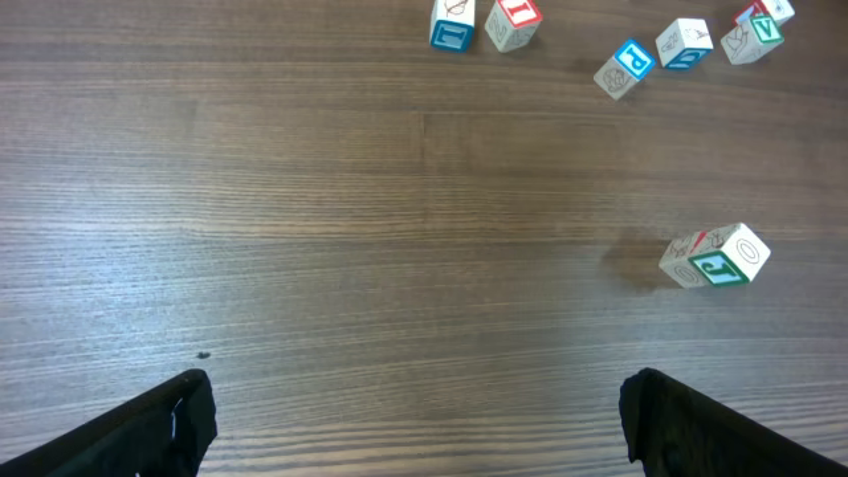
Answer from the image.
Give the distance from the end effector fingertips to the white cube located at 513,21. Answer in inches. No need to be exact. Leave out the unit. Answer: 13
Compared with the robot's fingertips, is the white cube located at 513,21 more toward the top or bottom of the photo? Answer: top
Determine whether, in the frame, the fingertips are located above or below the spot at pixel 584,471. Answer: above
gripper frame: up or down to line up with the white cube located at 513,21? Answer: up
